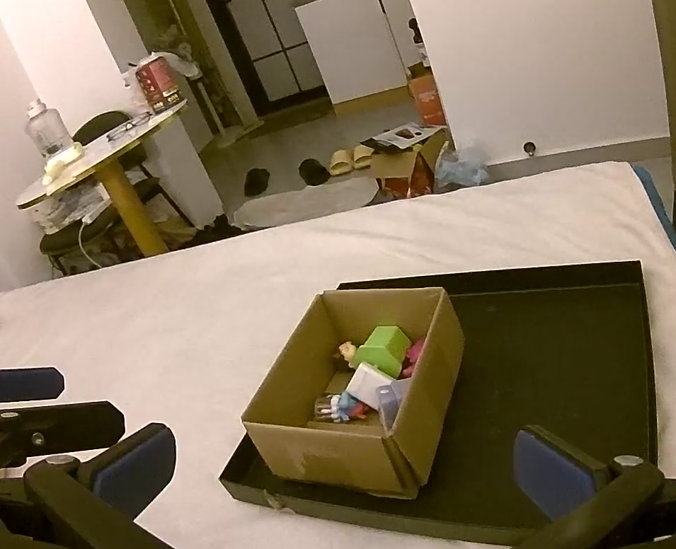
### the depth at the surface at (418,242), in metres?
0.83

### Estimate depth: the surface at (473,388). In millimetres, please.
546

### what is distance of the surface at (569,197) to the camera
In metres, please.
0.77

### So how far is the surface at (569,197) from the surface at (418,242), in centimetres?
25

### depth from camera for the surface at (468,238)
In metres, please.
0.80

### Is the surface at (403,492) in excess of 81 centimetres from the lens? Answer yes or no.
no

